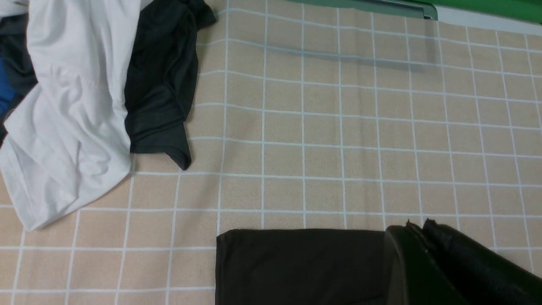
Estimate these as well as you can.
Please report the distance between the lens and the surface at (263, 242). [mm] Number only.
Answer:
407
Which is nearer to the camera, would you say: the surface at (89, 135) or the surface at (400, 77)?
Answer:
surface at (89, 135)
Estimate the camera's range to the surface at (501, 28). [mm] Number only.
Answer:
548
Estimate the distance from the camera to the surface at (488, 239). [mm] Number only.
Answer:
468
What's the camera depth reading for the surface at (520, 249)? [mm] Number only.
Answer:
474
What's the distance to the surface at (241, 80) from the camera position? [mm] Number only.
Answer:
448
